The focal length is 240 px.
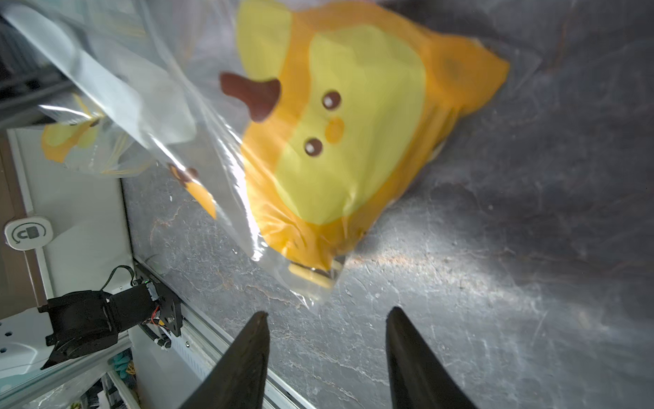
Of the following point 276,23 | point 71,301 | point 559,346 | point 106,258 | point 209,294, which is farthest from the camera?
point 106,258

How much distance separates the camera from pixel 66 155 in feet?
0.957

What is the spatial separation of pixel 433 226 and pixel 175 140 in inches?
5.48

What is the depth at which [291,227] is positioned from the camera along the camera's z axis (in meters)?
0.107

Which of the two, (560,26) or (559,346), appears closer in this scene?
(560,26)

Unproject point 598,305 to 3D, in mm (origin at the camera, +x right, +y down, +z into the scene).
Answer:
(117, 40, 104)

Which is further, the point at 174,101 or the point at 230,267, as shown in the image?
the point at 230,267

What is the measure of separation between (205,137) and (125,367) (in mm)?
941

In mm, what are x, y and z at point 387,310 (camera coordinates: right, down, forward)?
(42, 68, 167)

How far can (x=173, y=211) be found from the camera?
36.0cm

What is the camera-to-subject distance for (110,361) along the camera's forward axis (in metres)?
0.695

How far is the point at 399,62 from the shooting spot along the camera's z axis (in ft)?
0.302

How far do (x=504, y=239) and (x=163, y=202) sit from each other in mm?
434

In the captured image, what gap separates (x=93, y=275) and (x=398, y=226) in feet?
2.032

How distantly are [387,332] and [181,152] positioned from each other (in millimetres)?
115

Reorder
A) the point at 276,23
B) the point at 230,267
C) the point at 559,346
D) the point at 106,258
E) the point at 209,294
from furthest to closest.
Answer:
the point at 106,258 > the point at 209,294 > the point at 230,267 > the point at 559,346 > the point at 276,23

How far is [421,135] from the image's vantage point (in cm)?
10.1

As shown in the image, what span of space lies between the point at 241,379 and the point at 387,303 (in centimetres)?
11.8

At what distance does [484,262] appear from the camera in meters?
0.126

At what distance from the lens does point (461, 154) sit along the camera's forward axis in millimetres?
123

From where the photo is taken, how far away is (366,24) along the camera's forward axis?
0.094m

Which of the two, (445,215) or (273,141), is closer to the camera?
(273,141)

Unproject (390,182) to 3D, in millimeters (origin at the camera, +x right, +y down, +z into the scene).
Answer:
(28, -9, 105)
